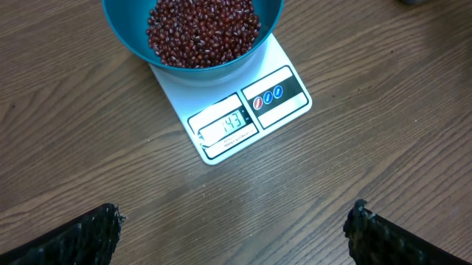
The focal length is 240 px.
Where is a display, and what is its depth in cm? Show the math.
Pixel: (231, 122)
Opposite edges: (204, 138), (242, 116)
Size in the image = √((242 - 204)² + (138 - 116)²) = 44 px
True size ≈ 5.3 cm
Distance = focal length · true size / size in the image = 240 · 5.3 / 44 = 28.9 cm
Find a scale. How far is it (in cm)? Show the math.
Pixel: (231, 107)
Opposite edges: (178, 117), (287, 56)
Size in the image = √((287 - 178)² + (117 - 56)²) = 125 px
True size ≈ 15.3 cm
Distance = focal length · true size / size in the image = 240 · 15.3 / 125 = 29.4 cm
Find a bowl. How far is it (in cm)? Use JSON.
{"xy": [127, 12], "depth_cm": 24.6}
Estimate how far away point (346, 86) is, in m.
0.318
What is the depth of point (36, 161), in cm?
28.8
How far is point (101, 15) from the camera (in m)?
0.324
